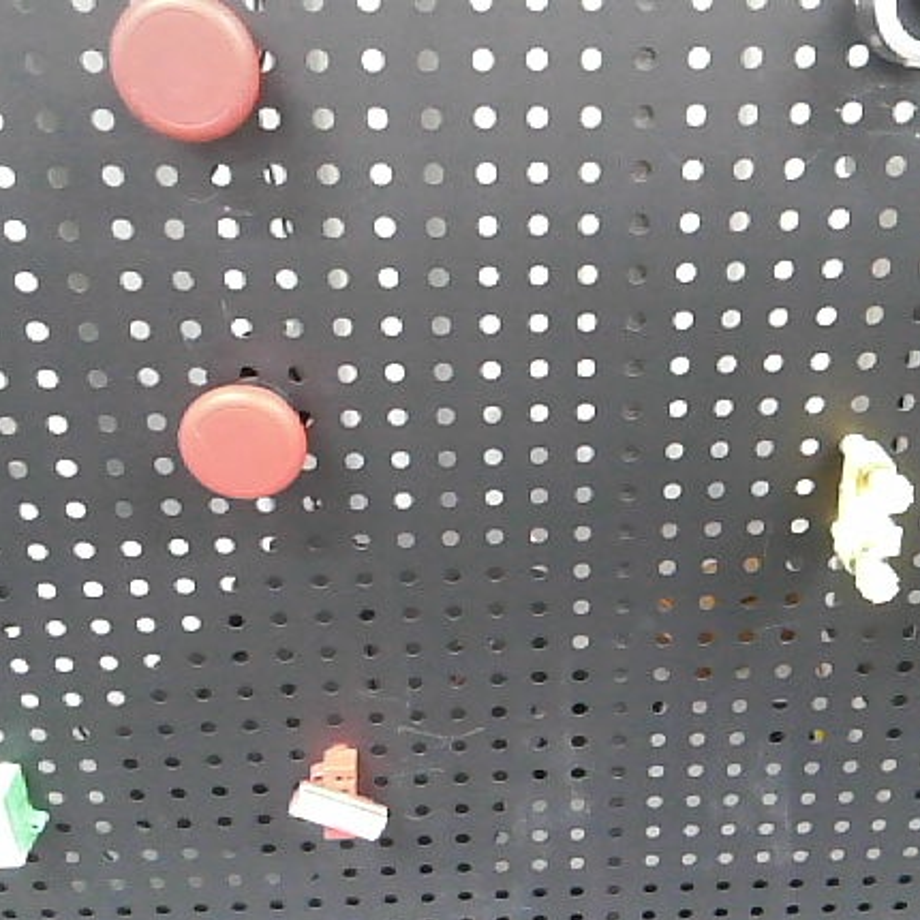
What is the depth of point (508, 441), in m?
0.361
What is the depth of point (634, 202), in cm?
32.6
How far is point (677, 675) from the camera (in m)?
0.407
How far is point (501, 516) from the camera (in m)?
0.374
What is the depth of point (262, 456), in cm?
33.0
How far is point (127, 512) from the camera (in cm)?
36.3
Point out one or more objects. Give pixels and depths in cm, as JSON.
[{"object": "black perforated pegboard panel", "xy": [574, 315], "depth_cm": 34.2}]
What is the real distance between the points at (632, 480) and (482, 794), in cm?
15.0
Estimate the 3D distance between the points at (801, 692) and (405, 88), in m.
0.263
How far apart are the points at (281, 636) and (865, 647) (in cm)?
22.2
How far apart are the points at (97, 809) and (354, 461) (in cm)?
18.8
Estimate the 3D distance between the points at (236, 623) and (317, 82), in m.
0.189
